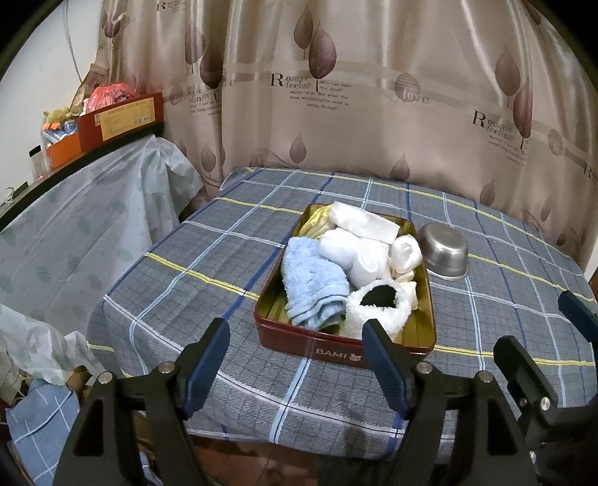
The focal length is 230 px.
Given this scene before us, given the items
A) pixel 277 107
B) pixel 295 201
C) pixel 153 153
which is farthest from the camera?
pixel 153 153

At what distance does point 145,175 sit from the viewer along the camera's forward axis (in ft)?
2.104

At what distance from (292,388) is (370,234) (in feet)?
0.609

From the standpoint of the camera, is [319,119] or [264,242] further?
[319,119]

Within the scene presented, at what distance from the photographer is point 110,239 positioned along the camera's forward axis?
57.5 centimetres

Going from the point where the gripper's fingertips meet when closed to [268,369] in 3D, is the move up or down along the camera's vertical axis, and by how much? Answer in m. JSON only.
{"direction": "down", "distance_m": 0.074}

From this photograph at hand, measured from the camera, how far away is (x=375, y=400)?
0.574 ft

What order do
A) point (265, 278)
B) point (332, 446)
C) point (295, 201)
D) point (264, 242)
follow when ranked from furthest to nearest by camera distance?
1. point (295, 201)
2. point (264, 242)
3. point (265, 278)
4. point (332, 446)

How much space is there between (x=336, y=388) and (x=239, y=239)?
27.3 centimetres

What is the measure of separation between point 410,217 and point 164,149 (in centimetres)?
84.2

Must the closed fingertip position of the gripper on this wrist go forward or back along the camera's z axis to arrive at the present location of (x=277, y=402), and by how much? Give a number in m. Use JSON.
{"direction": "forward", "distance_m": 0.047}

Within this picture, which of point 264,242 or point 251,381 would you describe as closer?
point 251,381

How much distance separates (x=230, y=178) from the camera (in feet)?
2.042

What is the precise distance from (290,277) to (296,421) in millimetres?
149

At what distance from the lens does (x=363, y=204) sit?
18.34 inches

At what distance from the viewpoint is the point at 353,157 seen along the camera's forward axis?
55.3 cm

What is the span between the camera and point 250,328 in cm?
24.4

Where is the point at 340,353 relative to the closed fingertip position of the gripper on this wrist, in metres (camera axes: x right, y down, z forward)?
(0.043, 0.053, 0.066)

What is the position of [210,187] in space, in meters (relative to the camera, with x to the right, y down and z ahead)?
(-0.269, -0.227, 0.671)

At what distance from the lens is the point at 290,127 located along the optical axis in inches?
22.30

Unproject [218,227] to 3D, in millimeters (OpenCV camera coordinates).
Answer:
(-140, -58, 404)

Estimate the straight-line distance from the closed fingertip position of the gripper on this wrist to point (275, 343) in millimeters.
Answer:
99

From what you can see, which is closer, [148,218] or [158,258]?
[158,258]

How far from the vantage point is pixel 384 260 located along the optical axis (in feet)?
0.765

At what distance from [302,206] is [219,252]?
20.3cm

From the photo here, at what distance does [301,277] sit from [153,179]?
28.72 inches

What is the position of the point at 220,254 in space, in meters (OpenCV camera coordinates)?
(-0.115, -0.006, 0.344)
